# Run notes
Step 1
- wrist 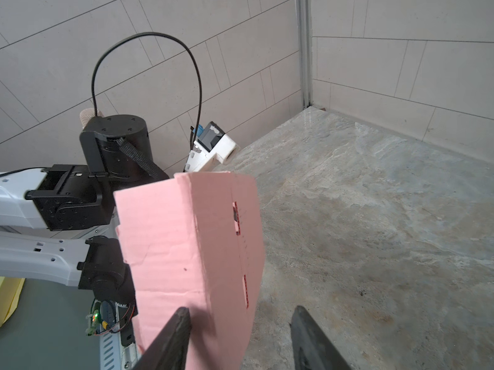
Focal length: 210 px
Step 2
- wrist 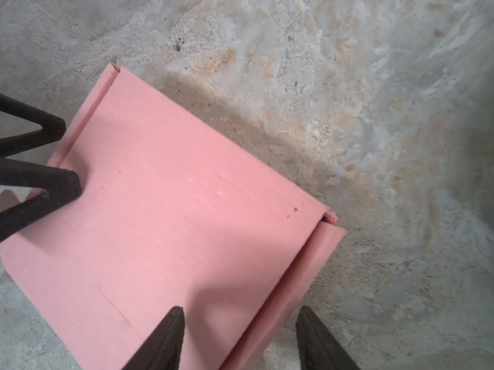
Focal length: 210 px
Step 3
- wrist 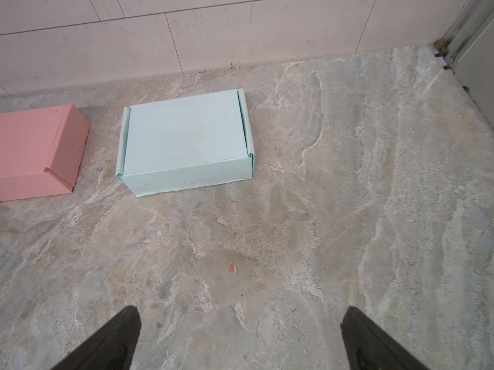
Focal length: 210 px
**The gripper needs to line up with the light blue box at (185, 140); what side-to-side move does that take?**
Estimate: 0.058 meters left.

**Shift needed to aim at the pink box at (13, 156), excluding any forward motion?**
The move is 0.270 meters left and 0.017 meters up.

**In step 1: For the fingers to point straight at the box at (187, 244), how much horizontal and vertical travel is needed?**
Go 0.019 meters left and 0.032 meters up.

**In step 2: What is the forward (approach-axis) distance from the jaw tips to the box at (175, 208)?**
0.035 meters ahead.

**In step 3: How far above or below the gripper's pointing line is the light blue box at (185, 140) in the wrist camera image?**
You need 0.033 meters up.

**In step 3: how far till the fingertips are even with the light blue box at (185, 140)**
Something like 0.193 meters.

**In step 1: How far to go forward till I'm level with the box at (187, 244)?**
0.009 meters or so.

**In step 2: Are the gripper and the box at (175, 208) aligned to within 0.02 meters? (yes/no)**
No

